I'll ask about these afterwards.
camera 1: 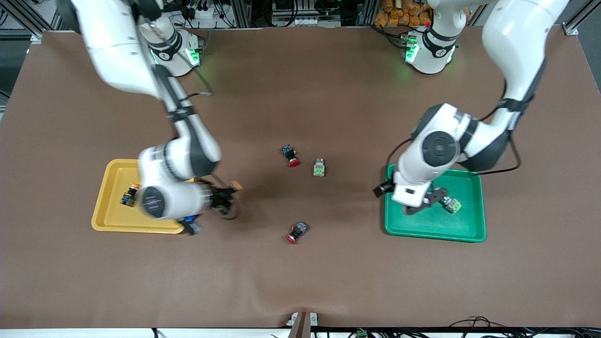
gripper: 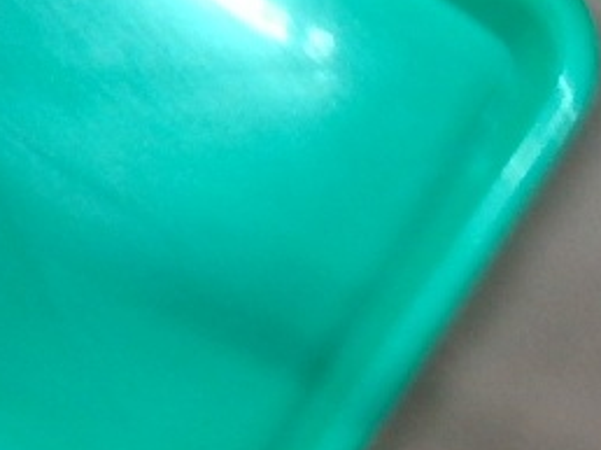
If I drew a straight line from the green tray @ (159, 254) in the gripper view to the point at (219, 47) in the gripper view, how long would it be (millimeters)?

67

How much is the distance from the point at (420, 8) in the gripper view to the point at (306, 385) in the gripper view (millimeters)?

121

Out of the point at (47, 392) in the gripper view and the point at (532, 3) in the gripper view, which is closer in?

point at (532, 3) in the gripper view

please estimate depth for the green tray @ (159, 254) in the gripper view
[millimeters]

299

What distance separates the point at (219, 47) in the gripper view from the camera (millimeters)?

288

